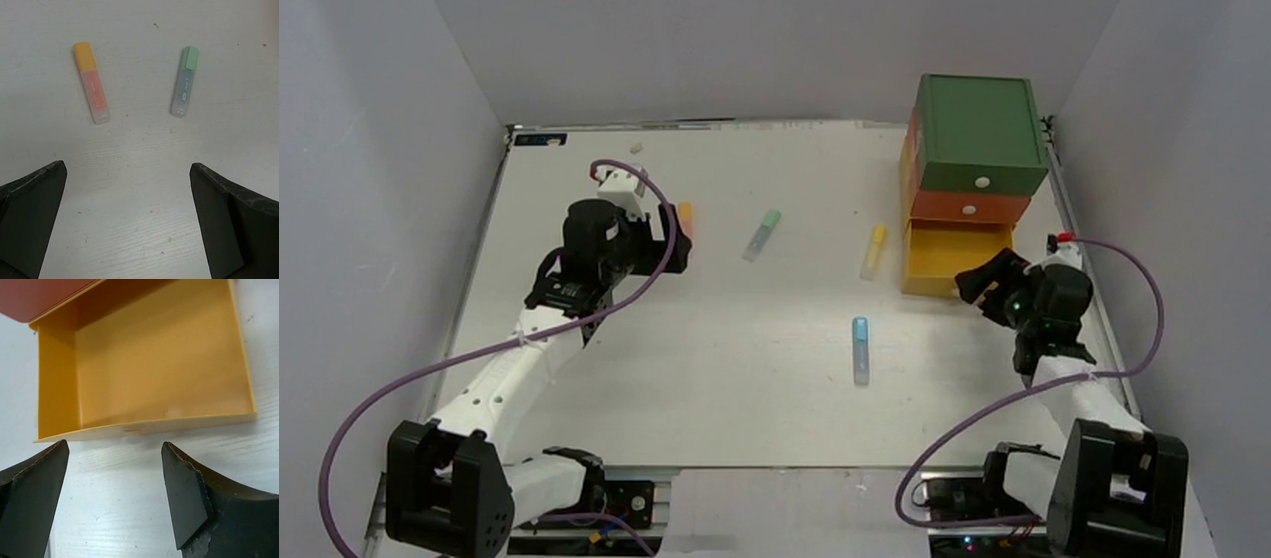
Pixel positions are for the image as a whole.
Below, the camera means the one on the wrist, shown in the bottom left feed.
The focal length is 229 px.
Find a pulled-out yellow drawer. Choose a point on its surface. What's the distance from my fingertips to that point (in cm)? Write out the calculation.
Where the fingertips would meet: pixel (114, 447), depth ≈ 14.9 cm
Pulled-out yellow drawer: pixel (57, 378), depth ≈ 24.5 cm
Ahead = object depth - fingertip depth = 24.5 - 14.9 = 9.6 cm
Right of the fingertips ≈ -6.6 cm
Down from the fingertips ≈ -6.4 cm
Total distance = √(ahead² + right² + down²) = √(9.6² + (-6.6)² + (-6.4)²) = 13.3 cm
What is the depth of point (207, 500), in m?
0.07
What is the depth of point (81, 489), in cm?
25.8
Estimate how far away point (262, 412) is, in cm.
17.3
